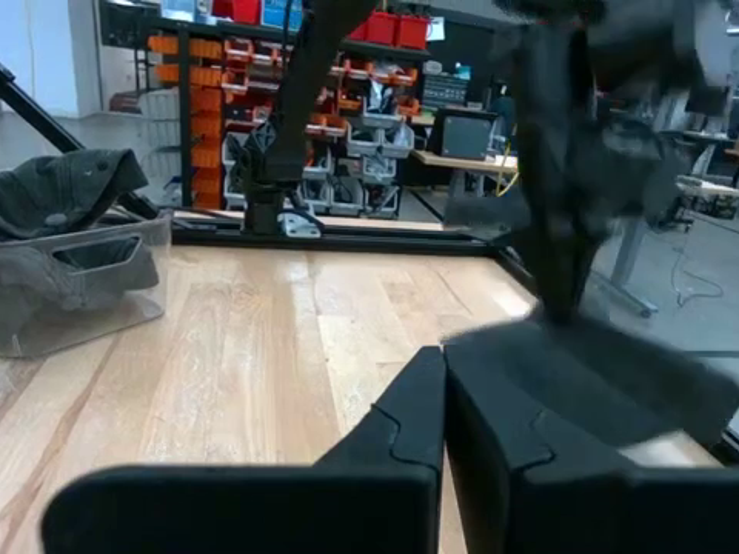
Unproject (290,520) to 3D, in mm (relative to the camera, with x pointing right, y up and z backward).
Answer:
(-6, -17, -36)

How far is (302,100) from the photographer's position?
631mm

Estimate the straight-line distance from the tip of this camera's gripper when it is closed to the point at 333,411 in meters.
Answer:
0.319

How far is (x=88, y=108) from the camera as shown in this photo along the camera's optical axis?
4.584 meters

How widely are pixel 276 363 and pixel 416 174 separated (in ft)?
7.957

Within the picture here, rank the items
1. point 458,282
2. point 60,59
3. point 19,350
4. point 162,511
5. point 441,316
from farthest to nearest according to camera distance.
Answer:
point 60,59
point 458,282
point 441,316
point 19,350
point 162,511

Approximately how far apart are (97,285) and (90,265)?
20mm

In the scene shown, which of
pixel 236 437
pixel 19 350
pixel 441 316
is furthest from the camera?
pixel 441 316

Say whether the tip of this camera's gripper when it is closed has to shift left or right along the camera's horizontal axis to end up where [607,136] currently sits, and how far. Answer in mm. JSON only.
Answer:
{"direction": "right", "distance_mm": 135}

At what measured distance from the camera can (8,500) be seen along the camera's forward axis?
0.302 meters

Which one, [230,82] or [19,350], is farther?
[230,82]

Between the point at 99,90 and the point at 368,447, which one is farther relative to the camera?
the point at 99,90

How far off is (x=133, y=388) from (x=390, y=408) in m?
0.398

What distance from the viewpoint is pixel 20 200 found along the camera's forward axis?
1.525ft

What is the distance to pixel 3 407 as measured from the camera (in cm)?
37.7

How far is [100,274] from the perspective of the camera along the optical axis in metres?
0.474

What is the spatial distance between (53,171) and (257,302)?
23.5 centimetres

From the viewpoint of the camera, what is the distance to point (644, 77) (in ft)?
0.974

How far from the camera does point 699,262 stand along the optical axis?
4.268 m

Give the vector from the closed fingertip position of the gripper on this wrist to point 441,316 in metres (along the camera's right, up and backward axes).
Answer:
(0.072, -0.028, -0.490)

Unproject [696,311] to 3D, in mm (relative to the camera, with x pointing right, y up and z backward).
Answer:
(2187, -231, -3230)

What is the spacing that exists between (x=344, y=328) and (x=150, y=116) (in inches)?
97.30

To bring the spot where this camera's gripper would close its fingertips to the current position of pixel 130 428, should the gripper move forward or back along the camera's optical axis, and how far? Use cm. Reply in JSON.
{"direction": "forward", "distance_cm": 26.1}

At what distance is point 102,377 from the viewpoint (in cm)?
42.2

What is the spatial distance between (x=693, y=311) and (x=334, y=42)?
3478 millimetres

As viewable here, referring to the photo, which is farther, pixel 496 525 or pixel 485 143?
pixel 485 143

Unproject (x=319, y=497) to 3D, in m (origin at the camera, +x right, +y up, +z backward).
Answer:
(-0.003, -0.016, -0.035)
